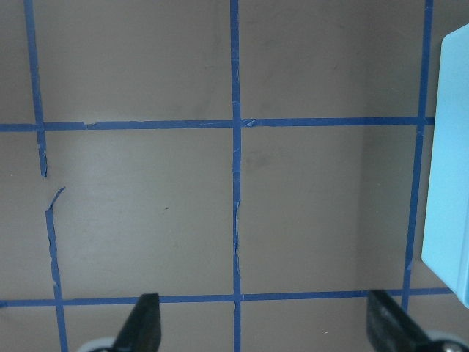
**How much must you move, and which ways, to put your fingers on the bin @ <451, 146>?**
Right 24.2 centimetres, then up 6.6 centimetres, then forward 25.1 centimetres

